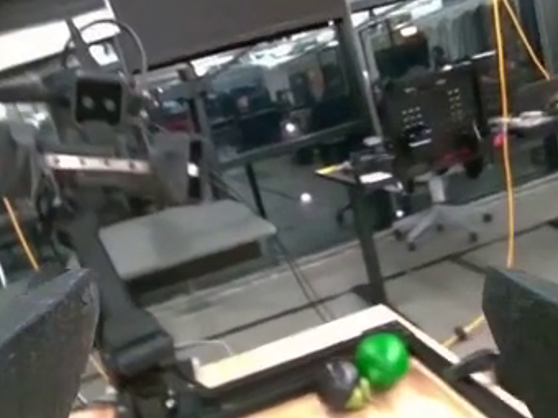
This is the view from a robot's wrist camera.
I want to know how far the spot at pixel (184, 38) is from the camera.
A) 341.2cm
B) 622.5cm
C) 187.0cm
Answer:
A
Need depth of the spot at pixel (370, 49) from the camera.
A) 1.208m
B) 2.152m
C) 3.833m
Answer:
C
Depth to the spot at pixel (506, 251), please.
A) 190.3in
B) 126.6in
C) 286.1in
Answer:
B
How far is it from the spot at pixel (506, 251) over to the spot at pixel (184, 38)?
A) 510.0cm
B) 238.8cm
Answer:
B
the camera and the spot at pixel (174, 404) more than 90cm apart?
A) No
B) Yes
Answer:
A
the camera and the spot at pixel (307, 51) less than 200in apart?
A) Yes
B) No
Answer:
A
